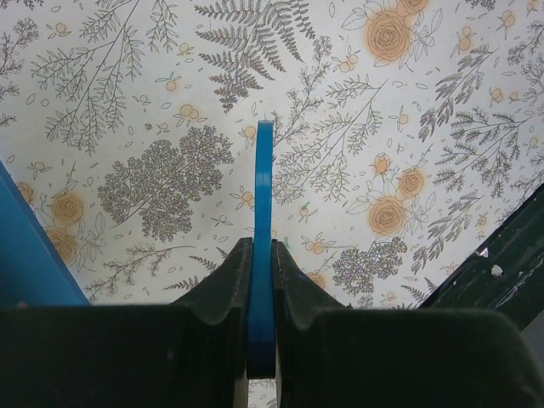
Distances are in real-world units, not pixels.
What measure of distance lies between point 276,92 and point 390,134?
0.119 m

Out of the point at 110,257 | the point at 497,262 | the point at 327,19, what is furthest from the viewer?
the point at 497,262

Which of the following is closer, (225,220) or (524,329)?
(225,220)

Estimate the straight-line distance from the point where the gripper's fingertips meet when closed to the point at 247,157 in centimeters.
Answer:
17.7

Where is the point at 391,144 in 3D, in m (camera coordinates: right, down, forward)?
(0.124, -0.061, 0.327)

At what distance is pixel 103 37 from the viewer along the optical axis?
0.907 feet

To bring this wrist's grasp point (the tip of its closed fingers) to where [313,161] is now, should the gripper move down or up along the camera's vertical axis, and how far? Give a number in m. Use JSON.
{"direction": "up", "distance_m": 0.061}

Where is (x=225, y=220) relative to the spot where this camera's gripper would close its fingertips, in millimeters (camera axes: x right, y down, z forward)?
(-37, -5, 175)

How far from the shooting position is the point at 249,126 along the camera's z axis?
0.307m

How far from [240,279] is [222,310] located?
0.024m

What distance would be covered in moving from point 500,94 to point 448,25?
89 millimetres

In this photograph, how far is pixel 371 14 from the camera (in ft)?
0.976

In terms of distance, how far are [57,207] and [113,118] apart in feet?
0.321

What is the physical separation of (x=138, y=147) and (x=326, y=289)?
23.5cm

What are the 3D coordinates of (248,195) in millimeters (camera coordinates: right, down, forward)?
(-16, -11, 321)

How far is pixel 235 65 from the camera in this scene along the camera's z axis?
0.294m

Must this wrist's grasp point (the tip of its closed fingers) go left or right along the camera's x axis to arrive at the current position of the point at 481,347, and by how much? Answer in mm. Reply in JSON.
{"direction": "right", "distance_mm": 22}

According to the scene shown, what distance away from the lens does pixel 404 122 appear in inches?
12.74

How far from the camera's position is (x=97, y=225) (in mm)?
311

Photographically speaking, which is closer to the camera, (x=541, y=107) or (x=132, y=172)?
(x=132, y=172)

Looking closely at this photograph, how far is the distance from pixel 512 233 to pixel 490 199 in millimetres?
55

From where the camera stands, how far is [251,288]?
0.353 feet

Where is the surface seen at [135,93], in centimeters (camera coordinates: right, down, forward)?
(-11.3, -9.9, 28.9)

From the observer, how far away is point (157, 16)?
27.7 centimetres

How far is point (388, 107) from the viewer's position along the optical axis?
12.53 inches

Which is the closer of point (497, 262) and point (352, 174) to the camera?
point (352, 174)

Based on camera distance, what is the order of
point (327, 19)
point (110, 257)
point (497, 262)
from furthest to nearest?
1. point (497, 262)
2. point (110, 257)
3. point (327, 19)
